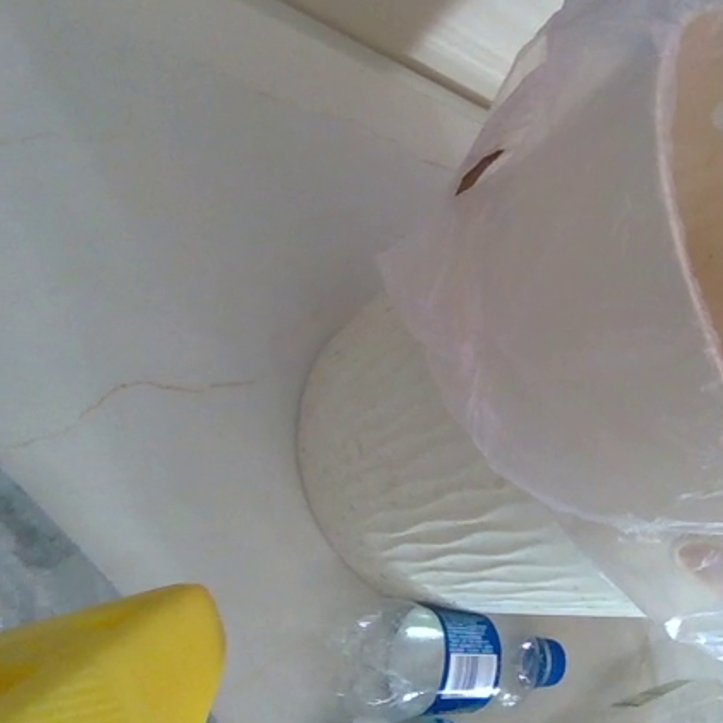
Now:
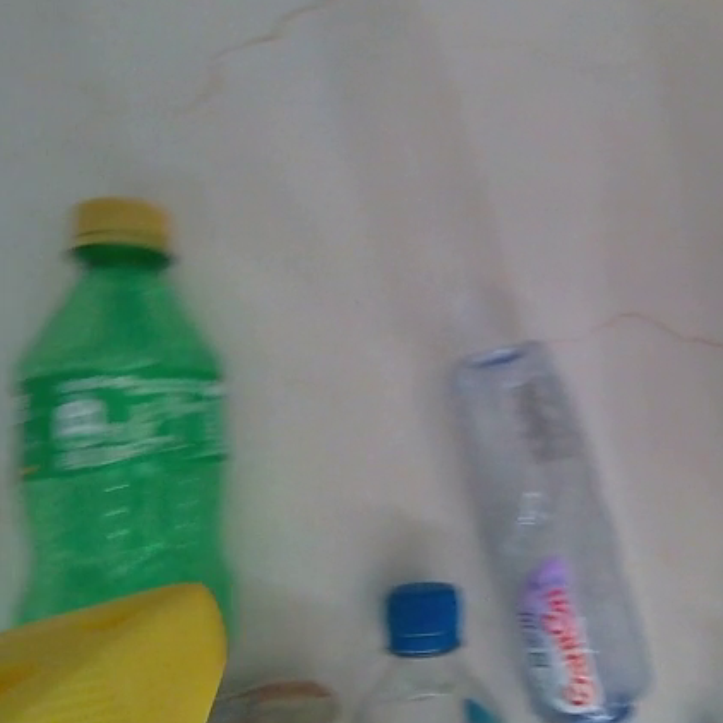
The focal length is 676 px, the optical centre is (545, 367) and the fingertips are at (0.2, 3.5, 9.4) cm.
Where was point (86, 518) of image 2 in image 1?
out of view
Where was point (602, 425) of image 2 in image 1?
[123, 503]
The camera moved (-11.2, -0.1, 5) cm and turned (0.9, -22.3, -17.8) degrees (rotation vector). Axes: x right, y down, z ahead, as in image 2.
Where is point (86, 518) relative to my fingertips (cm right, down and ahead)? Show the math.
Match in image 1: out of view, so can't triangulate
Depth ≈ 19.8 cm
Right of the camera ≈ -13.6 cm
Down from the camera ≈ 4.5 cm
From the fingertips = (right, down, depth) - fingertips = (-13.6, 4.5, 19.8) - (0.2, 3.5, 9.4) = (-13.8, 1.0, 10.4) cm
Between the fingers? no
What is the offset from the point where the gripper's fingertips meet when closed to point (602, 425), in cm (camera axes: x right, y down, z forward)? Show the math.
Match in image 1: (123, 503)
Lens distortion: small
With the camera's turn undone = (123, 503) rotated by (-0.9, 22.3, 17.8) degrees = (407, 414)
Parallax in x = 407 - 602 = -195 px
Pixels from centre = 407 - 545 = -138 px
Depth = (focal length * move right - pixels from centre * move ahead) / parallax = (676 * (-11.2) - (-138) * 5) / (-195) = (-7571.2 - (-690)) / (-195) = -6881.2 / (-195) = 35.3 cm
Right of the camera = (x - centre x) * depth / focal length = (602 - 545) * 35.3 / 676 = 3.0 cm
Down from the camera = (y - centre y) * depth / focal length = (425 - 367) * 35.3 / 676 = 3.0 cm
From the fingertips = (right, down, depth) - fingertips = (3.0, 3.0, 35.3) - (0.2, 3.5, 9.4) = (2.8, -0.5, 25.9) cm
Between the fingers? no
